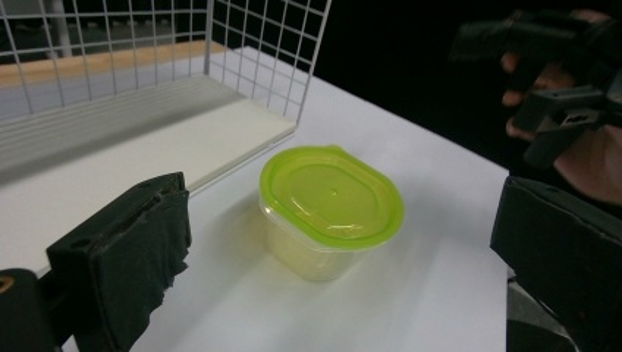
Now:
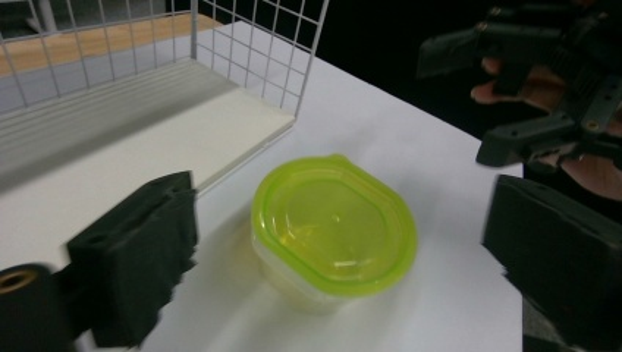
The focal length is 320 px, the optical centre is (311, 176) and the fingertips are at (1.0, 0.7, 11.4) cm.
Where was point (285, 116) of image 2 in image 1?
[287, 122]
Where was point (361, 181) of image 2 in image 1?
[354, 166]
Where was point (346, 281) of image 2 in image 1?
[341, 237]
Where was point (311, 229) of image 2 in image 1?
[311, 200]
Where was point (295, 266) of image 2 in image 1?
[297, 223]
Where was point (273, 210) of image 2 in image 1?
[278, 184]
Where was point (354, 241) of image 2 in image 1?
[348, 210]
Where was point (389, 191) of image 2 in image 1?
[379, 174]
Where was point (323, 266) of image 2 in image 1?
[321, 226]
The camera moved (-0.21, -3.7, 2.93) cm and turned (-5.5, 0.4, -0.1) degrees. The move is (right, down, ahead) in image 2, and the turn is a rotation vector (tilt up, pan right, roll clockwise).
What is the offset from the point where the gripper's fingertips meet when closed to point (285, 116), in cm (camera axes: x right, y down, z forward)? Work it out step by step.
Match in image 1: (287, 122)
Lens distortion: small
Corrected for the turn = (287, 122) rotated by (5.5, -0.4, 0.1) degrees = (284, 90)
Shift in y = 90 - 116 = -26 px
Pixels from centre = 90 - 176 = -86 px
Depth = (focal length · move down - pixels from centre · move ahead) / shift = (320 · (-3.7) - (-86) · 2.93) / (-26) = (-1184 - (-251.98)) / (-26) = -932.02 / (-26) = 35.8 cm
Right of the camera = (x - centre x) · depth / focal length = (285 - 311) · 35.8 / 320 = -2.9 cm
Down from the camera = (y - centre y) · depth / focal length = (116 - 176) · 35.8 / 320 = -6.7 cm
Offset = (right, down, depth) - fingertips = (-2.9, -6.7, 35.8) - (1.0, 0.7, 11.4) = (-3.9, -7.4, 24.4) cm
Is that point where the fingertips would close? no
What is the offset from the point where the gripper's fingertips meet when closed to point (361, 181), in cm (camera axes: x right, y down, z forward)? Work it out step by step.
Match in image 1: (354, 166)
Lens distortion: small
Corrected for the turn = (354, 166) rotated by (5.5, -0.4, 0.1) degrees = (352, 135)
Shift in y = 135 - 181 = -46 px
Pixels from centre = 135 - 176 = -41 px
Depth = (focal length · move down - pixels from centre · move ahead) / shift = (320 · (-3.7) - (-41) · 2.93) / (-46) = (-1184 - (-120.13)) / (-46) = -1063.87 / (-46) = 23.1 cm
Right of the camera = (x - centre x) · depth / focal length = (361 - 311) · 23.1 / 320 = 3.6 cm
Down from the camera = (y - centre y) · depth / focal length = (181 - 176) · 23.1 / 320 = 0.4 cm
Offset = (right, down, depth) - fingertips = (3.6, 0.4, 23.1) - (1.0, 0.7, 11.4) = (2.6, -0.3, 11.7) cm
Is that point where the fingertips would close? no
